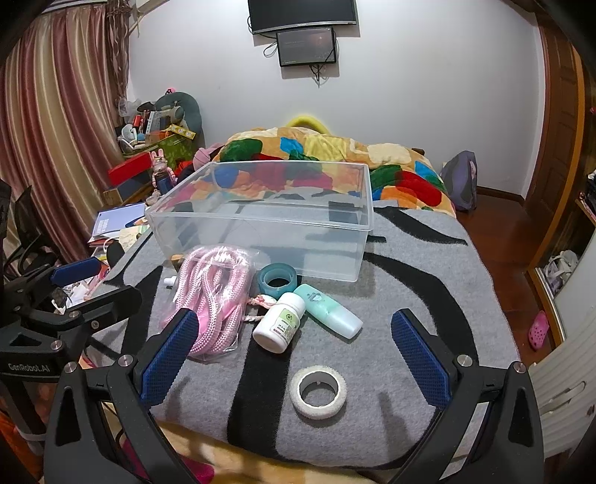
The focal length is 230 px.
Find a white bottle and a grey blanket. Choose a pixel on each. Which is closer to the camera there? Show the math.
White bottle: at (274, 333), depth ~ 16.3 cm
Grey blanket: at (421, 263), depth ~ 23.6 cm
Comparison: 16.3 < 23.6
Answer: white bottle
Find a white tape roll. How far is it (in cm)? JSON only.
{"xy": [317, 373], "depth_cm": 14.2}
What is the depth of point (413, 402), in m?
0.127
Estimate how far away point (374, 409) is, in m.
0.130
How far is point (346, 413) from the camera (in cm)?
13.1
